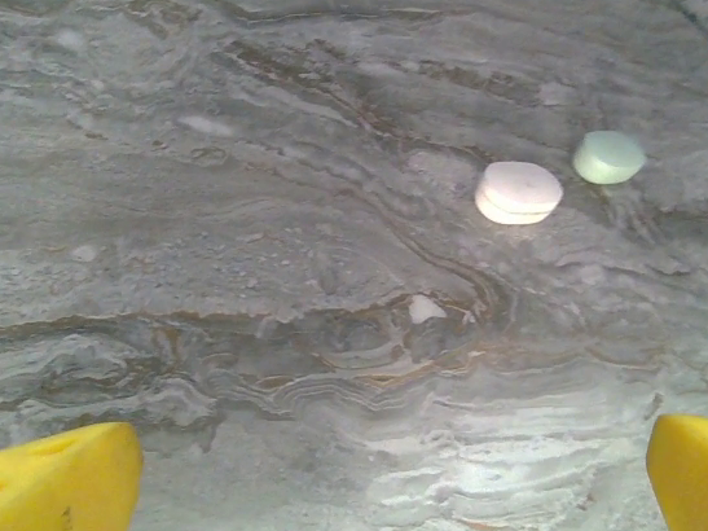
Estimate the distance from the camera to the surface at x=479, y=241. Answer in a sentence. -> The surface at x=479, y=241 sits about 33.0 cm away.
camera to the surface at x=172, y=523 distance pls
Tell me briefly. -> Approximately 20.5 cm.
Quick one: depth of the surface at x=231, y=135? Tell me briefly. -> Roughly 32.8 cm from the viewpoint.
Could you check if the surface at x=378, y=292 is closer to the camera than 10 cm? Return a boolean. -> false
